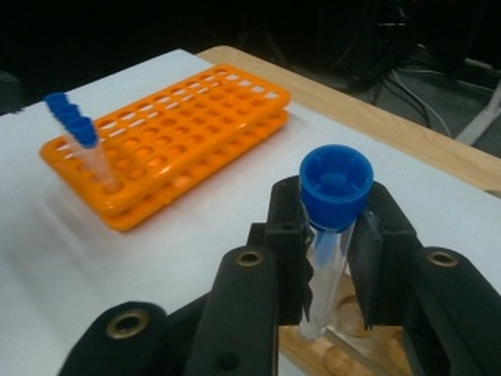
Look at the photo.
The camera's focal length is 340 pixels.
**If the photo were rotated a quarter turn counterclockwise, would the blue-capped tube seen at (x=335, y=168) end up nearer the bottom or top?**
top

**If we cropped this photo down to only its left half, would the blue-capped tube still be in it?**
no

